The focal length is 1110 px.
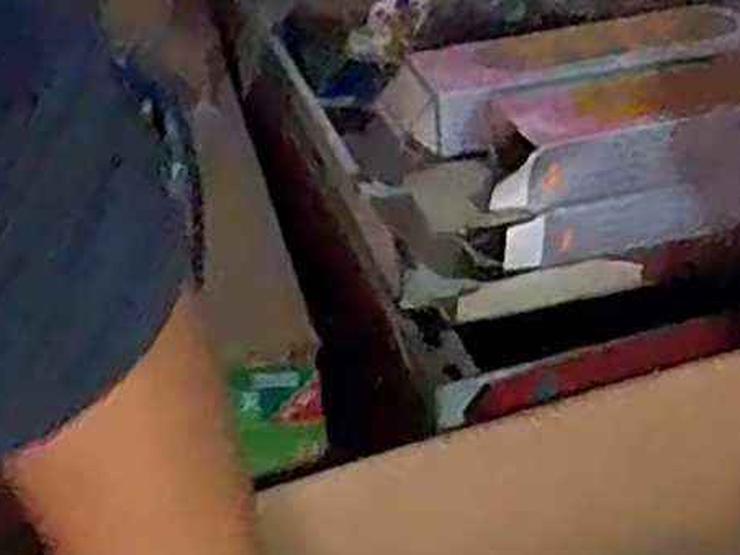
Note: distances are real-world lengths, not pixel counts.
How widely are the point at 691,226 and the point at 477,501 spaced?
0.531ft

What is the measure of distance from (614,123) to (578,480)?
0.525ft

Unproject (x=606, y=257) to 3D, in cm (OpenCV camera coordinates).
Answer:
(10.8, -0.9, 50.1)

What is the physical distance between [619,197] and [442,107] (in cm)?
9.0

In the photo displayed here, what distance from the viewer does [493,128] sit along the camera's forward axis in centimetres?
49.3

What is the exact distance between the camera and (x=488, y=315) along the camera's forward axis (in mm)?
494

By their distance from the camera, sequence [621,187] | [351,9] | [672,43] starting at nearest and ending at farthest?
[621,187], [672,43], [351,9]

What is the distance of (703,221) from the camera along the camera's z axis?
19.89 inches

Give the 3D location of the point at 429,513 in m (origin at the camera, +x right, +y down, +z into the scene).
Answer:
(0.029, 0.112, 0.520)

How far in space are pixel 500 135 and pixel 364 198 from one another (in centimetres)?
7.3

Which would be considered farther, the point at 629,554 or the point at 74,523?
the point at 629,554

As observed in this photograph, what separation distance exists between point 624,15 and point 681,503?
249 millimetres

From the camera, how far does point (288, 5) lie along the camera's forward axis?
2.264 feet

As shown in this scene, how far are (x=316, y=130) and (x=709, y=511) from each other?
10.64 inches

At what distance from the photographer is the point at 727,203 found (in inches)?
19.85

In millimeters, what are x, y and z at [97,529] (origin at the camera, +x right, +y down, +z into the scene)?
(-77, 71, 312)

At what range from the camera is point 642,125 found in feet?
1.567

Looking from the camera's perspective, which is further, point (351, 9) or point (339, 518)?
point (351, 9)

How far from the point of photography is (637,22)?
561 mm

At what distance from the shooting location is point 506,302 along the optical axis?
0.493 m

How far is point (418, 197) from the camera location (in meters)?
0.492

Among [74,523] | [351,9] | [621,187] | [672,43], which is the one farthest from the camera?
[351,9]
